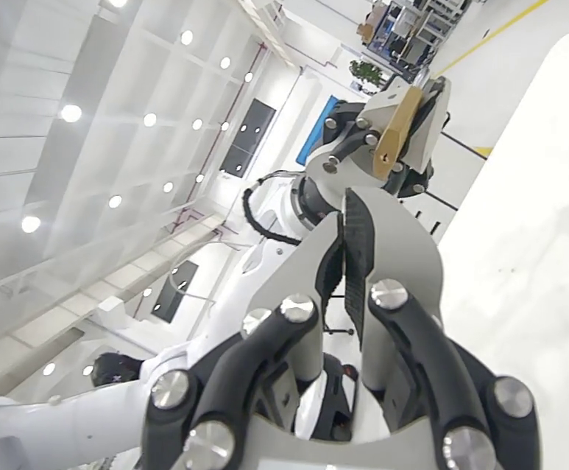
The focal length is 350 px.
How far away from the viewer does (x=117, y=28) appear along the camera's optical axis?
434.2cm

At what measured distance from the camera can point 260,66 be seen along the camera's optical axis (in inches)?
264.37

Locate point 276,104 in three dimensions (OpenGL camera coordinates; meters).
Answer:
(-0.155, 2.558, -6.701)

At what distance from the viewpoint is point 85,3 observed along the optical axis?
12.547 ft

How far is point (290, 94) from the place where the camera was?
6.636 m

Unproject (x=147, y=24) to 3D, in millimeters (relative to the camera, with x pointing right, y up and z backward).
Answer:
(-1882, 2881, -4709)

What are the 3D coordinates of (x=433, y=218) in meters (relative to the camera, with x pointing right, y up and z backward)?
(0.935, 0.111, -2.136)

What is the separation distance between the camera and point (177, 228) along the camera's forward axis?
7164 mm

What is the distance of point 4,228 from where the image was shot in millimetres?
4369

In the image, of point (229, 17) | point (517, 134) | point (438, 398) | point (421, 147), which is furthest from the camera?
point (229, 17)

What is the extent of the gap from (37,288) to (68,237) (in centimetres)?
78.8

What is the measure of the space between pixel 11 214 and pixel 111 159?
1.485 meters

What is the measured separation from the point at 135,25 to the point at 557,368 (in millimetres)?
5581

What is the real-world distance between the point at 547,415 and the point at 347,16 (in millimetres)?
5979

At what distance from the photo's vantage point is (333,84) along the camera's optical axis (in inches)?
253.40

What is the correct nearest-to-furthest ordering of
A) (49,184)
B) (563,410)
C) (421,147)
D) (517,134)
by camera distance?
(421,147) < (563,410) < (517,134) < (49,184)

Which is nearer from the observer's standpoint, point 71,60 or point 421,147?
point 421,147

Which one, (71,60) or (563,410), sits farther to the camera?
(71,60)

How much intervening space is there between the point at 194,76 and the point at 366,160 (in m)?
6.547

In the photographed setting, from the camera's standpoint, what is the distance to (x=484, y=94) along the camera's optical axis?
274.8 centimetres

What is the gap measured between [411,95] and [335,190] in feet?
0.344

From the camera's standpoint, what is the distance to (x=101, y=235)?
5930 millimetres

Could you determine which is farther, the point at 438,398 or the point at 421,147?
the point at 421,147
